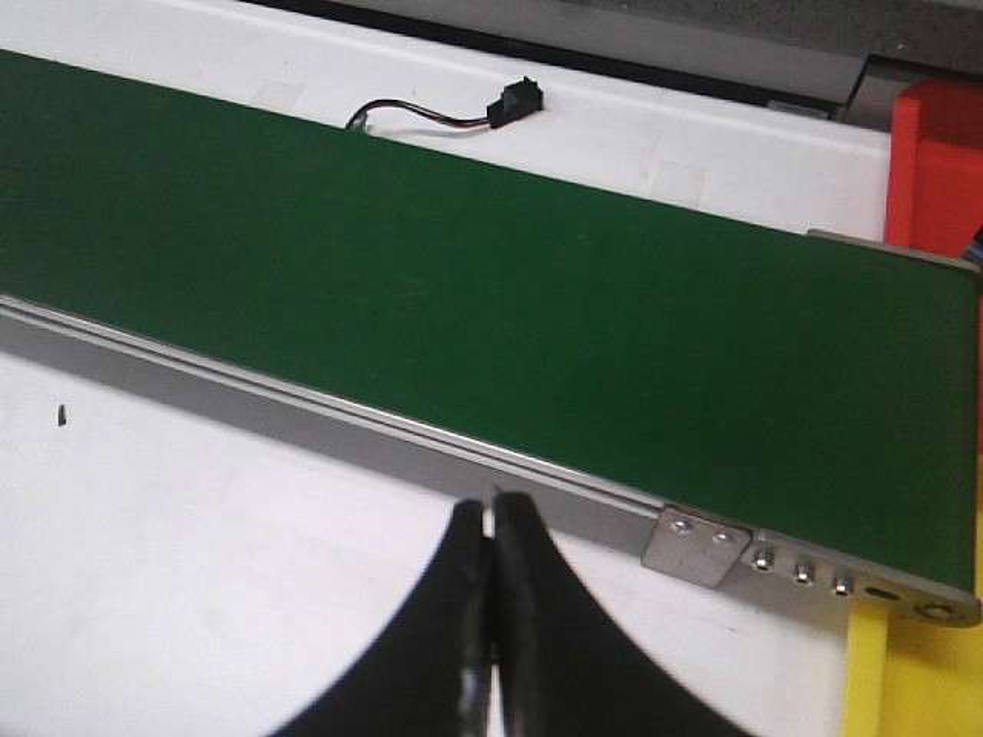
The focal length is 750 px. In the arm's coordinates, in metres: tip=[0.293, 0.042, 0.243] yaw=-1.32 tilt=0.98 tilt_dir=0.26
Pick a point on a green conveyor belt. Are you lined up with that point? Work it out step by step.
Green conveyor belt: pixel (773, 380)
Going straight down, the gripper lands at: (511, 735)
Gap right in the image ~ 0.113 m
Gap up in the image ~ 0.129 m
Image right, in the arm's axes = (cos(yaw), sin(yaw)) = (cos(-1.32), sin(-1.32)) = (0.248, -0.969)
Image up, in the arm's axes = (-sin(yaw), cos(yaw)) = (0.969, 0.248)
Move = gap right * image right + gap up * image up = 0.113 * (0.248, -0.969) + 0.129 * (0.969, 0.248) = (0.153, -0.078) m
Target = tip + move = (0.293, 0.042) + (0.153, -0.078) = (0.446, -0.036) m
Distance to move = sqrt(0.153**2 + (-0.078)**2) = 0.172 m
Lined up (within 0.02 m)? 0.172 >= 0.02, so no
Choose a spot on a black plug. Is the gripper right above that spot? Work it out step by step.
Black plug: pixel (519, 100)
Going straight down, the gripper lands at: (511, 735)
Gap right in the image ~ 0.016 m
Gap up in the image ~ 0.381 m
Image right, in the arm's axes = (cos(yaw), sin(yaw)) = (cos(-1.32), sin(-1.32)) = (0.248, -0.969)
Image up, in the arm's axes = (-sin(yaw), cos(yaw)) = (0.969, 0.248)
Move = gap right * image right + gap up * image up = 0.016 * (0.248, -0.969) + 0.381 * (0.969, 0.248) = (0.373, 0.079) m
Target = tip + move = (0.293, 0.042) + (0.373, 0.079) = (0.666, 0.121) m
Distance to move = sqrt(0.373**2 + 0.079**2) = 0.381 m
Lined up (within 0.02 m)? 0.381 >= 0.02, so no
